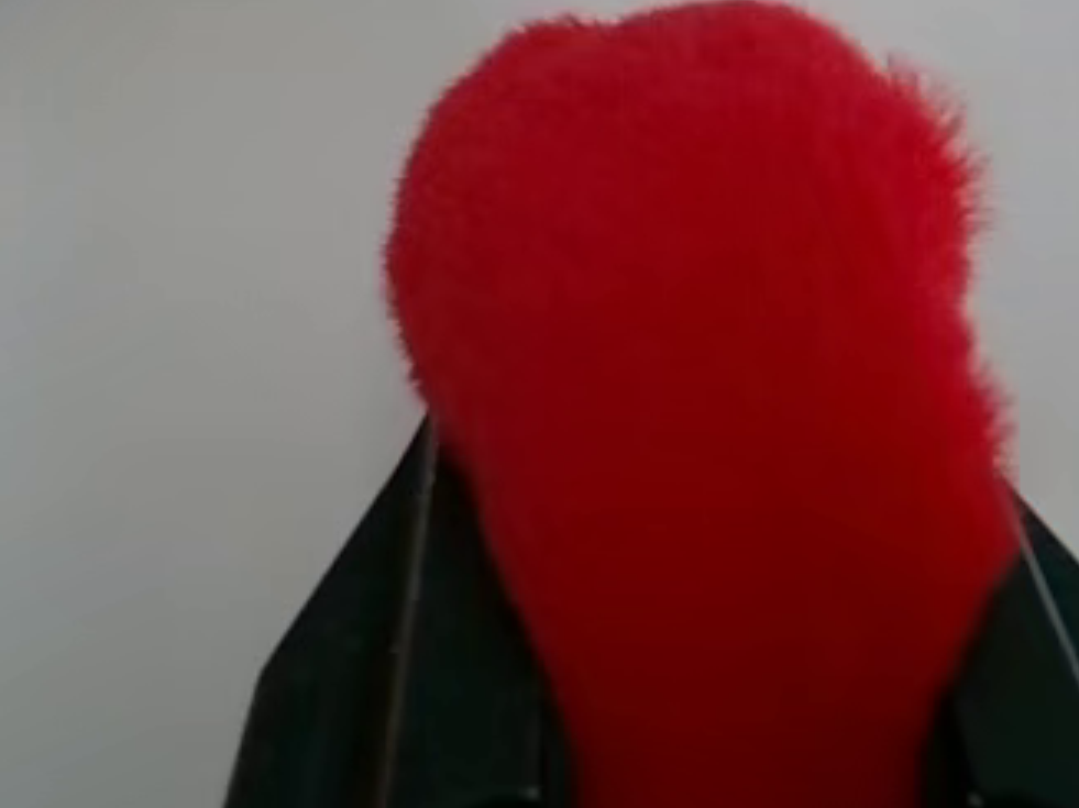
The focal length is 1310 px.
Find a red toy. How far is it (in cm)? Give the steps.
Position in the image: (681, 248)
Opposite edges: (493, 547), (1005, 489)
Apparent span = √((1005 - 493)² + (547 - 489)²) = 515 px
Actual span ≈ 2.7 cm
Distance from the camera = focal length · actual span / apparent span = 1310 · 2.7 / 515 = 6.9 cm
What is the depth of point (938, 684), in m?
0.06
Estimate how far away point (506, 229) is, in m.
0.07
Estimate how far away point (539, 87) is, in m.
0.07
